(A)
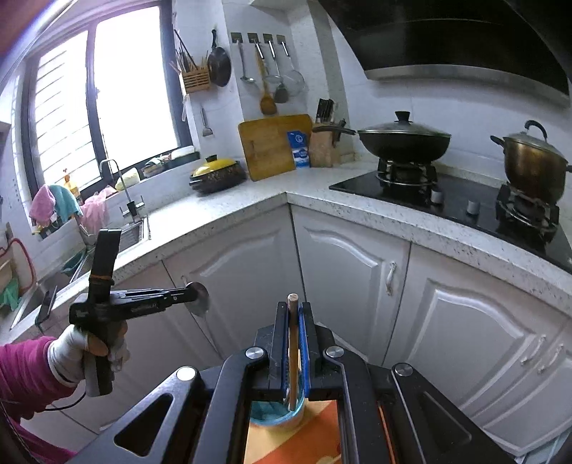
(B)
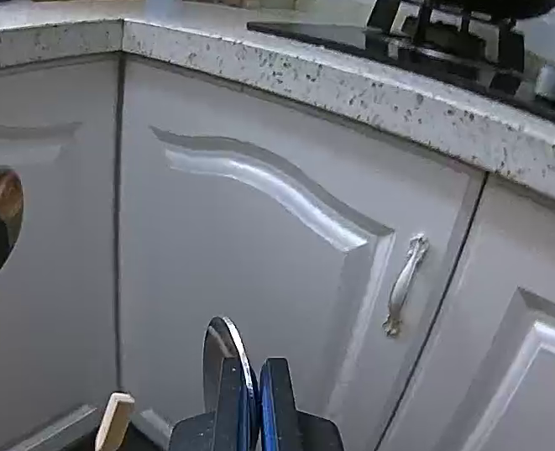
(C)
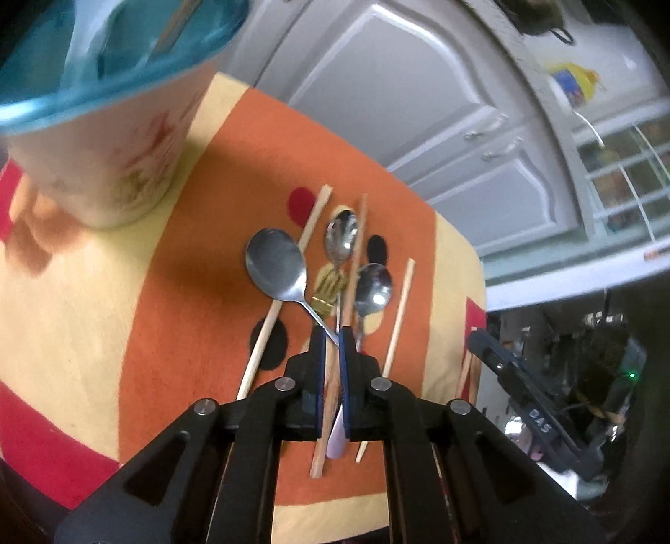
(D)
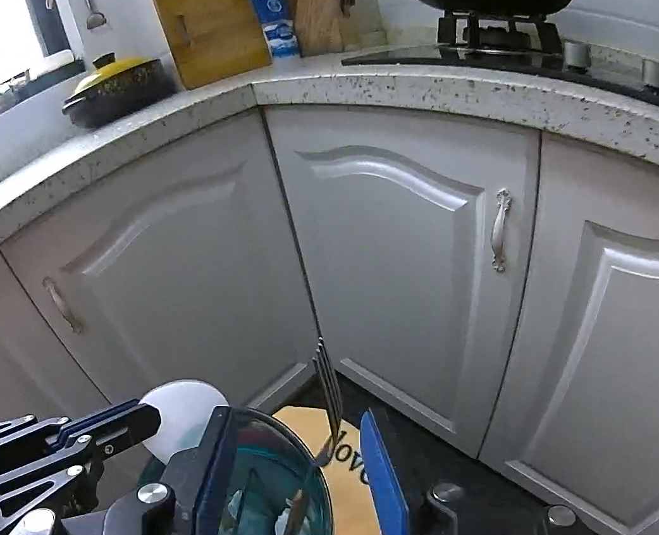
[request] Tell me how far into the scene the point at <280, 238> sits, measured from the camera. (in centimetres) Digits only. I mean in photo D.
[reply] 75.2
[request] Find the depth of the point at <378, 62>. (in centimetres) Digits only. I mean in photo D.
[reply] 48.9
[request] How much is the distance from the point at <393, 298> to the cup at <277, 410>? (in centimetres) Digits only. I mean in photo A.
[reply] 42.1
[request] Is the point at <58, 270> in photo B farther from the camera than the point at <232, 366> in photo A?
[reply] Yes
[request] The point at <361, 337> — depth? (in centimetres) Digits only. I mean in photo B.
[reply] 52.1
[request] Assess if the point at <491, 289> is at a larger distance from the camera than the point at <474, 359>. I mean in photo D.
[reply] No
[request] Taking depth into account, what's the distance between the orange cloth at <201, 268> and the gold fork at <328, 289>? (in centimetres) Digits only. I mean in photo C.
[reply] 9.4
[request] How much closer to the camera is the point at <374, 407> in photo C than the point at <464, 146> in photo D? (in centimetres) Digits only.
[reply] 33.7
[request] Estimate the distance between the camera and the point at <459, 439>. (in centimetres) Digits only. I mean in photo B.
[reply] 48.6
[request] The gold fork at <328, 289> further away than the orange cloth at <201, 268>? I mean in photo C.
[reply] Yes
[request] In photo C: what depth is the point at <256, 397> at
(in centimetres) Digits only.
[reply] 7.0
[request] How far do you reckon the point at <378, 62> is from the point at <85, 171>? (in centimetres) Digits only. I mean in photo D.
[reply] 41.8
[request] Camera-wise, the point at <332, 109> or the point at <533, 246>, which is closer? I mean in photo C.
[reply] point at <332, 109>
